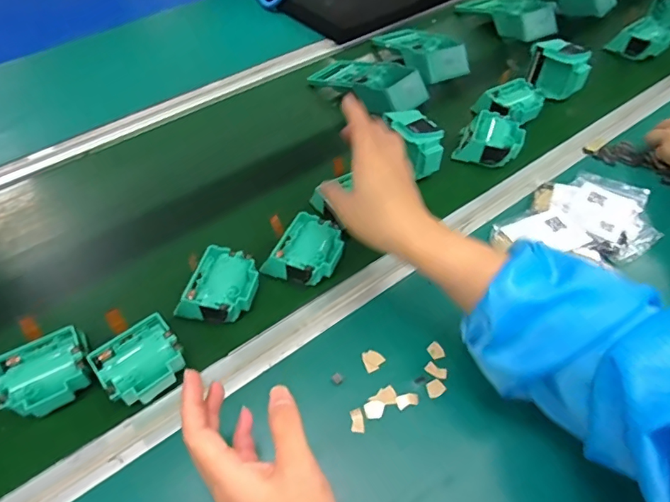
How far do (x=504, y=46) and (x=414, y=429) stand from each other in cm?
73.8

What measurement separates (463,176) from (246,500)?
0.53 m

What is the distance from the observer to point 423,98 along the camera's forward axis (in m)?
0.71

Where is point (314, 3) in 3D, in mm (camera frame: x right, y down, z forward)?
(-40, -474, 906)

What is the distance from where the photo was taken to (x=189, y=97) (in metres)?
0.80

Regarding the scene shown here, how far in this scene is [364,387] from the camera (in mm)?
453

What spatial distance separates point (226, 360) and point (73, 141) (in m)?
0.45

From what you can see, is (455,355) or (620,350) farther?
(455,355)

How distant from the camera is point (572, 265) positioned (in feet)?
1.28

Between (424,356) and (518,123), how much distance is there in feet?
1.25

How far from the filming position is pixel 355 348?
1.584 feet

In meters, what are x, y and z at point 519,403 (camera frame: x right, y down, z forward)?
(0.162, 0.135, 0.431)

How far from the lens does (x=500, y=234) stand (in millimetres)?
572

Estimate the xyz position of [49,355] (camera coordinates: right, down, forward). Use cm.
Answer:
(-27.3, 10.0, 43.6)

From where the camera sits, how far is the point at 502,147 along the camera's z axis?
0.63m

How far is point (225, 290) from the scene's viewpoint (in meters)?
0.48

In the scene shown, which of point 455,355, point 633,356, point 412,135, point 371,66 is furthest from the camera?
point 371,66

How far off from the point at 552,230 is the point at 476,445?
0.27m

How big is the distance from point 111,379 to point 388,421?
25.5cm

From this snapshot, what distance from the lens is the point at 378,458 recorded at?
1.390 ft

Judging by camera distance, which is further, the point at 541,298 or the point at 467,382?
the point at 467,382

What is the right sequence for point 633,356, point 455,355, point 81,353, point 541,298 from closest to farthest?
1. point 633,356
2. point 541,298
3. point 81,353
4. point 455,355
